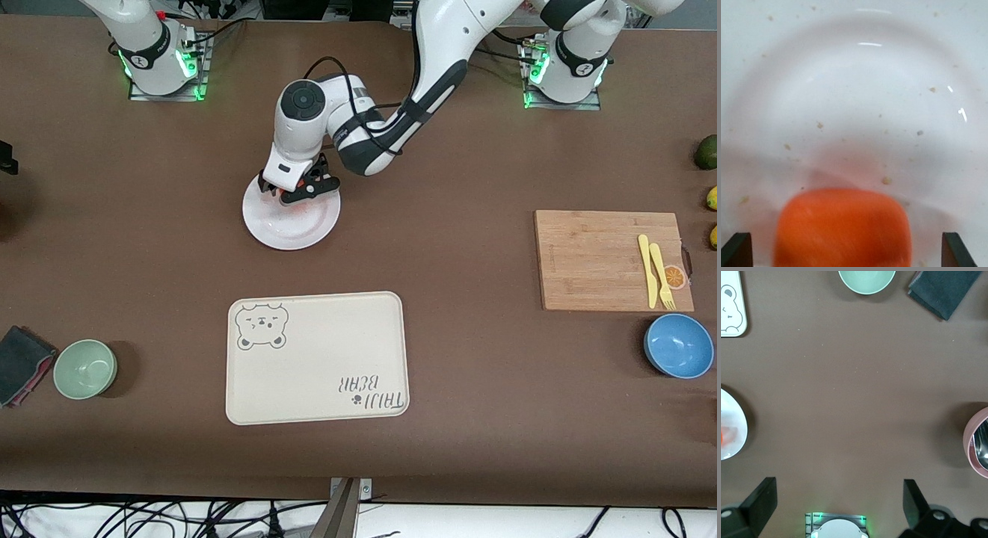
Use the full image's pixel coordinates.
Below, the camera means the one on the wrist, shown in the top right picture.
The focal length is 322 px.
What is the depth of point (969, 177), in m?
0.19
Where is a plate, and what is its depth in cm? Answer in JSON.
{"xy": [849, 81], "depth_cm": 17.9}
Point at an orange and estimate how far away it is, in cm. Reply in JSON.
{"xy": [842, 249], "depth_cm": 14.7}
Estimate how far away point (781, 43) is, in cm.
16.3
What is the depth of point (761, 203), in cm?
18.6
